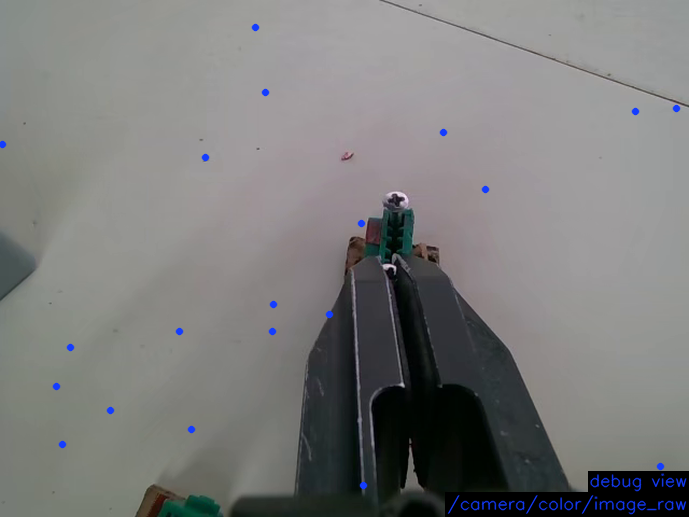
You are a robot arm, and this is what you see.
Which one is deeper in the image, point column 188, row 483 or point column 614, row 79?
Point column 614, row 79, by depth.
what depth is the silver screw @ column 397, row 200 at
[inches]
Its depth is about 4.4 in.
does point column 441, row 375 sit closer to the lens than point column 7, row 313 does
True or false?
True
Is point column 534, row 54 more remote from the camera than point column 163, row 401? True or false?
True
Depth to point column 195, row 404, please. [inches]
4.2 in.
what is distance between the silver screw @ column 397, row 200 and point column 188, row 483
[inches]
They're about 3.4 in apart.
